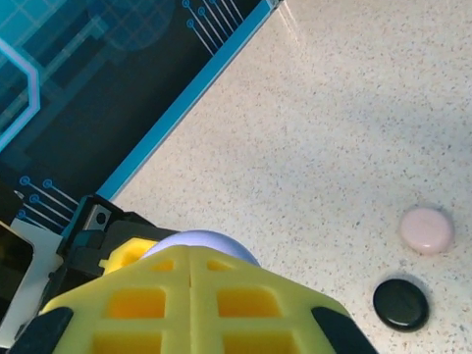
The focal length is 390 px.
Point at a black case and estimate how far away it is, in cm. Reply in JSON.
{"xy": [400, 303], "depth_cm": 37.0}
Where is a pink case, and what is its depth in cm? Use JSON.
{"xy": [428, 229], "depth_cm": 39.5}
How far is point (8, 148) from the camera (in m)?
0.670
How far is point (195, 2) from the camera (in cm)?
79.8
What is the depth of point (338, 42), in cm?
66.1
